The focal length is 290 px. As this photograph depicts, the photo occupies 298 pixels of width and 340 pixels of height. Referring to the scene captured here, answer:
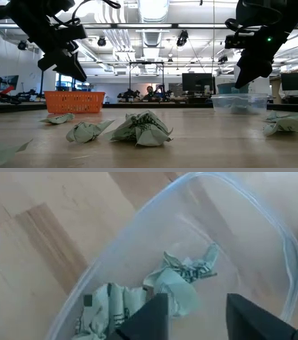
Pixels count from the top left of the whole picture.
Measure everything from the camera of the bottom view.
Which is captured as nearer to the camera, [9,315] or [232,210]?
[9,315]

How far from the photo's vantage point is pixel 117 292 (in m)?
0.160

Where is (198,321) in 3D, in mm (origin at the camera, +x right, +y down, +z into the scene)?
(32, 42, 184)

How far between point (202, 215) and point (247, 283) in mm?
58

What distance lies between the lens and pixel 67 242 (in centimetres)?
17.1

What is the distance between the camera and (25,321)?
154mm

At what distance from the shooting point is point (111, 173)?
190 mm

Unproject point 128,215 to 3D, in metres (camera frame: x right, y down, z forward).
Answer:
(-0.012, -0.025, 0.187)

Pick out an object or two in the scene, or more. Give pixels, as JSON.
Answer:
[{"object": "clear plastic tub", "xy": [263, 216]}]

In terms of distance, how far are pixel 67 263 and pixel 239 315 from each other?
4.21 inches

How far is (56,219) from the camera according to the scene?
6.76 inches

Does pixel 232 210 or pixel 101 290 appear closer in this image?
pixel 101 290

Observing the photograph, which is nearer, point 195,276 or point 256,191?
point 195,276

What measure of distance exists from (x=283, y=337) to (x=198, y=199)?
0.148 meters

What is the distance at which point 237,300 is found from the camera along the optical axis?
0.101 meters

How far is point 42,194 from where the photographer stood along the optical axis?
6.79 inches

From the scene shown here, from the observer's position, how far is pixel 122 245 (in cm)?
18.1
